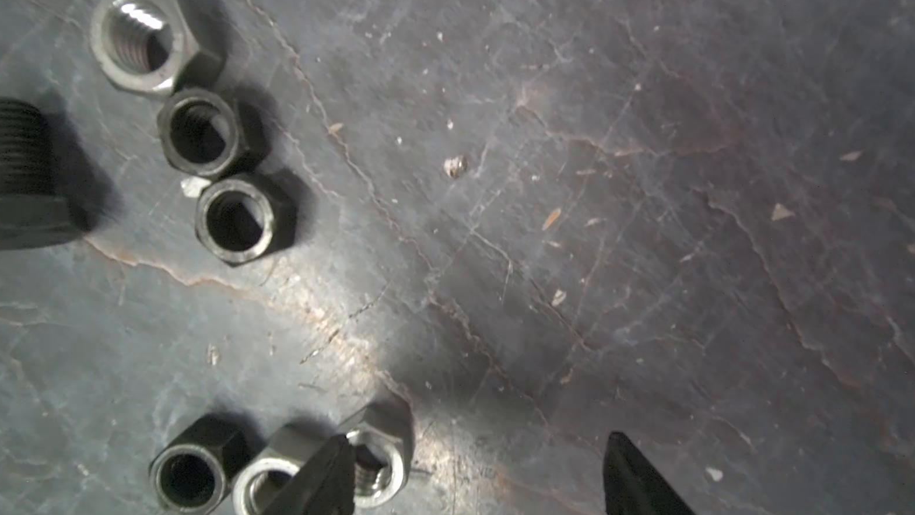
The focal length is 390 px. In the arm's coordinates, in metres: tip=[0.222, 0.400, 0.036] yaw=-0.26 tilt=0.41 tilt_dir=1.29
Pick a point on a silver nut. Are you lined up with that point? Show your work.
Silver nut: pixel (380, 433)
Spot straight below the gripper: (472, 413)
Gap right in the image ≈ -0.026 m
Gap up in the image ≈ 0.000 m
Image right, in the arm's axes = (cos(yaw), sin(yaw)) = (cos(-0.26), sin(-0.26)) = (0.966, -0.257)
Image up, in the arm's axes = (-sin(yaw), cos(yaw)) = (0.257, 0.966)
Move = gap right · image right + gap up · image up = -0.026 · (0.966, -0.257) + 0.000 · (0.257, 0.966) = (-0.025, 0.007) m
Target = tip + move = (0.222, 0.400) + (-0.025, 0.007) = (0.197, 0.407) m
Distance to move = √((-0.025)² + 0.007²) = 0.026 m
Lined up (within 0.02 m)? 0.026 ≥ 0.02, so no
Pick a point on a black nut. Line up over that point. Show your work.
Black nut: pixel (213, 146)
Spot straight below the gripper: (472, 413)
Gap right in the image ≈ -0.071 m
Gap up in the image ≈ 0.074 m
Image right, in the arm's axes = (cos(yaw), sin(yaw)) = (cos(-0.26), sin(-0.26)) = (0.966, -0.257)
Image up, in the arm's axes = (-sin(yaw), cos(yaw)) = (0.257, 0.966)
Move = gap right · image right + gap up · image up = -0.071 · (0.966, -0.257) + 0.074 · (0.257, 0.966) = (-0.050, 0.090) m
Target = tip + move = (0.222, 0.400) + (-0.050, 0.090) = (0.172, 0.490) m
Distance to move = √((-0.050)² + 0.090²) = 0.103 m
Lined up before moving (within 0.02 m)? 0.103 ≥ 0.02, so no
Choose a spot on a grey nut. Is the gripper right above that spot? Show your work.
Grey nut: pixel (155, 48)
Spot straight below the gripper: (472, 413)
Gap right in the image ≈ -0.086 m
Gap up in the image ≈ 0.098 m
Image right, in the arm's axes = (cos(yaw), sin(yaw)) = (cos(-0.26), sin(-0.26)) = (0.966, -0.257)
Image up, in the arm's axes = (-sin(yaw), cos(yaw)) = (0.257, 0.966)
Move = gap right · image right + gap up · image up = -0.086 · (0.966, -0.257) + 0.098 · (0.257, 0.966) = (-0.058, 0.117) m
Target = tip + move = (0.222, 0.400) + (-0.058, 0.117) = (0.164, 0.517) m
Distance to move = √((-0.058)² + 0.117²) = 0.131 m
Lined up (within 0.02 m)? 0.131 ≥ 0.02, so no
